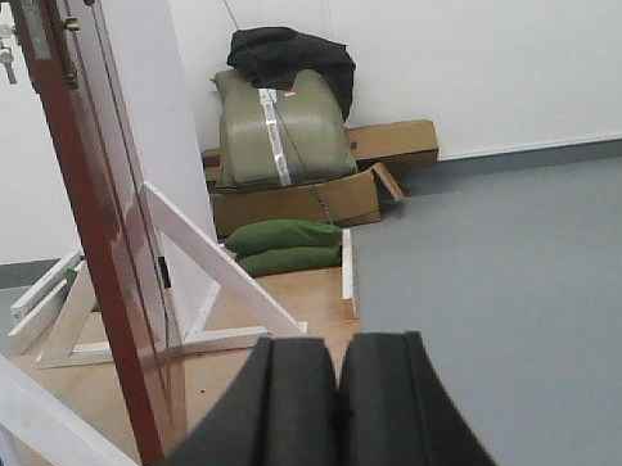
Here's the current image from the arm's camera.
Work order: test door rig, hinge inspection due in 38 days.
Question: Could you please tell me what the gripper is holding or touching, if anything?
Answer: Nothing, as far as can be seen.

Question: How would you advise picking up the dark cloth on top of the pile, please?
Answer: Pinch a fold and lift gently.

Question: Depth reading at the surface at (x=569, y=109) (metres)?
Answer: 3.34

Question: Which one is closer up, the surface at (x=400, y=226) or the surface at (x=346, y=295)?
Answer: surface at (x=346, y=295)

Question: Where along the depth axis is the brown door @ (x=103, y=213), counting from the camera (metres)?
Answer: 0.96

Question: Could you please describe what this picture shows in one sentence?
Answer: A room with a grey floor where a reddish-brown door stands upright in a white wooden frame on a wooden base, with green bags, cardboard boxes and a dark cloth behind it, and dark gripper fingers in the foreground.

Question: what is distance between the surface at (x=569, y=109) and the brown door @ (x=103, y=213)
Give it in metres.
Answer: 2.98

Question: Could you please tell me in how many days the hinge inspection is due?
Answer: 38 days

